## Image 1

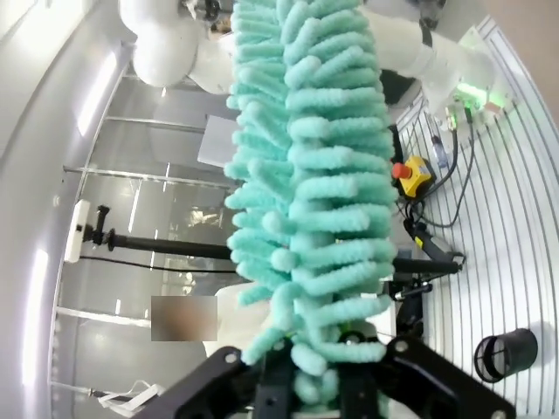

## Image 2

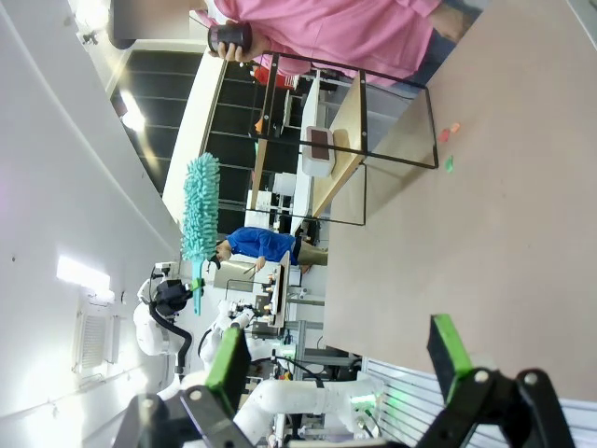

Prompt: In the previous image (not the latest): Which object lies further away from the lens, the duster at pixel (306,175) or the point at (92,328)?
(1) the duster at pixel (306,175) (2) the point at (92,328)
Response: (2)

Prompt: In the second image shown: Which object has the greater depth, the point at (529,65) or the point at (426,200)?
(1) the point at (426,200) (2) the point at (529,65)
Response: (1)

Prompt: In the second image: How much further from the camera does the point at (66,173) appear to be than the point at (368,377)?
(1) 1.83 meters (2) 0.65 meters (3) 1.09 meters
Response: (3)

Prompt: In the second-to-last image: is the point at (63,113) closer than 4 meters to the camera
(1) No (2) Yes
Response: (2)

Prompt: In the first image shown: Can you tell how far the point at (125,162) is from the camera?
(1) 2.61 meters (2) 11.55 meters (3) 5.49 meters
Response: (1)

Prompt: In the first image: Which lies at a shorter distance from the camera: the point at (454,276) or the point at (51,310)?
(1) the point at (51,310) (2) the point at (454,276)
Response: (2)

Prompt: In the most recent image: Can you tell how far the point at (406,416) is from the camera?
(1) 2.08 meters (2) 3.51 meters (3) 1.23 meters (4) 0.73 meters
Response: (4)

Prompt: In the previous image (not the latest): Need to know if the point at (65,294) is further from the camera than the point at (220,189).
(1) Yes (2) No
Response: (2)

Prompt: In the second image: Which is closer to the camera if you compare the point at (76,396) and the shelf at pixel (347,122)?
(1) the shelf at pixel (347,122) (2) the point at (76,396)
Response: (1)

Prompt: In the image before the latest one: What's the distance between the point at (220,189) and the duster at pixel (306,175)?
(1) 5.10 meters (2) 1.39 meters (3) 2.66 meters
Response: (3)

